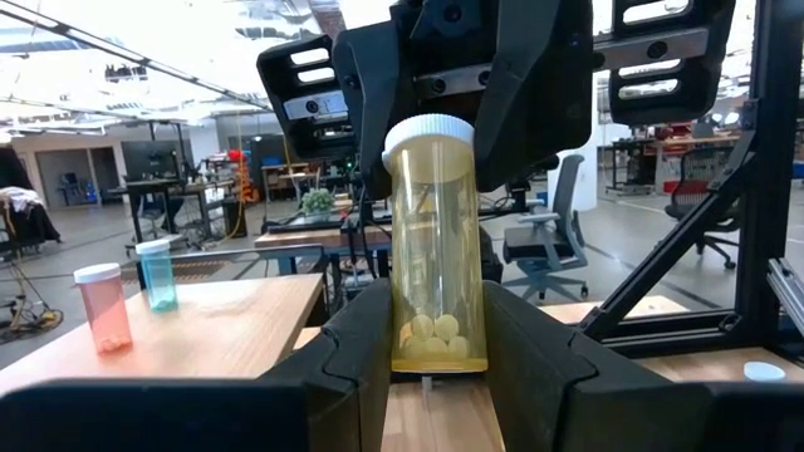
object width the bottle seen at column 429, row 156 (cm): 2
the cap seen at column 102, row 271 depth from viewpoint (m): 0.28
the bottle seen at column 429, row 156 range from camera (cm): 11
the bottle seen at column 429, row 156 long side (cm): 7
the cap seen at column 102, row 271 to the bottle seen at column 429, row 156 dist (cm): 28
